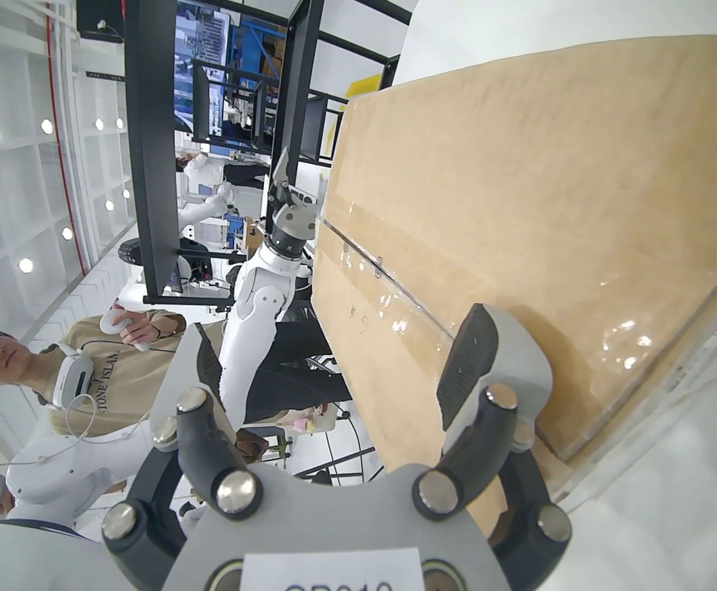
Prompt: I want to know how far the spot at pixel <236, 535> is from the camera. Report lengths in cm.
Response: 4.9 cm

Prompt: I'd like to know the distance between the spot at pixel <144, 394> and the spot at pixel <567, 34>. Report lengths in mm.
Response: 1144 mm

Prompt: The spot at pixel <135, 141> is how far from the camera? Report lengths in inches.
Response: 21.3 in

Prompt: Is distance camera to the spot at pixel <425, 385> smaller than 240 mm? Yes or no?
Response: yes

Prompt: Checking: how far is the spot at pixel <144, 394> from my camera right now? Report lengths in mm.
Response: 795 mm

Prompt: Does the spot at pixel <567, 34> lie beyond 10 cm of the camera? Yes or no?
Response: yes

